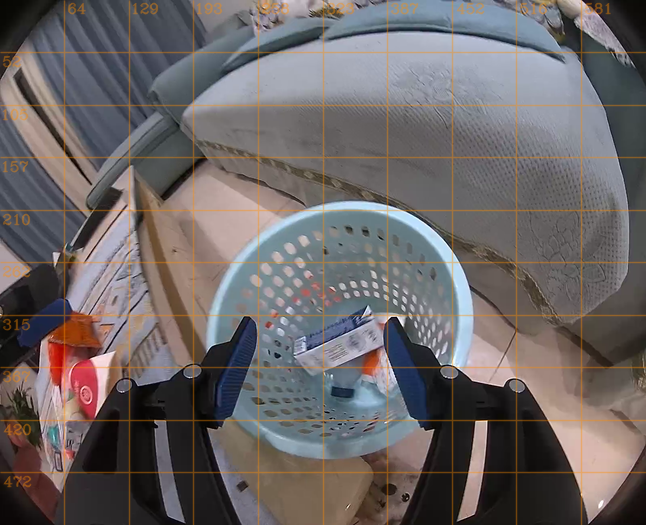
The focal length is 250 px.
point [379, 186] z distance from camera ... 0.43 meters
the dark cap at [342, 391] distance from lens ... 0.37 meters
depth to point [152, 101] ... 1.00 meters
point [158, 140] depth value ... 1.07 meters
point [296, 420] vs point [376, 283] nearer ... Point [296, 420]
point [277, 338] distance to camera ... 0.35 meters
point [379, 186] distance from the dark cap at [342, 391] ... 0.36 meters
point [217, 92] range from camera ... 0.69 meters
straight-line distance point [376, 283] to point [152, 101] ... 1.62 meters
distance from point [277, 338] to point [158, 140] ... 1.38 meters
